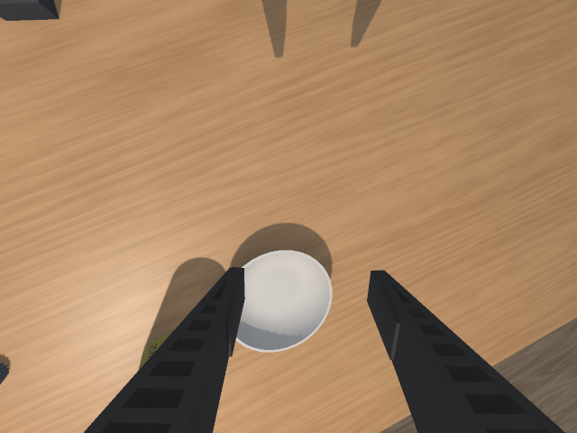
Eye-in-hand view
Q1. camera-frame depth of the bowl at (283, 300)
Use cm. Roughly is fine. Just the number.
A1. 36

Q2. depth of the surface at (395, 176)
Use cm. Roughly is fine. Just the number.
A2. 36

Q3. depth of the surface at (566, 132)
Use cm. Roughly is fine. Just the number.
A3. 42

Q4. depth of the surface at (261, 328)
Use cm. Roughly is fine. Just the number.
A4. 35

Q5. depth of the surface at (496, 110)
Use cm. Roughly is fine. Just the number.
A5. 38

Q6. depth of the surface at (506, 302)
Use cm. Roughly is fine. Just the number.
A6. 47

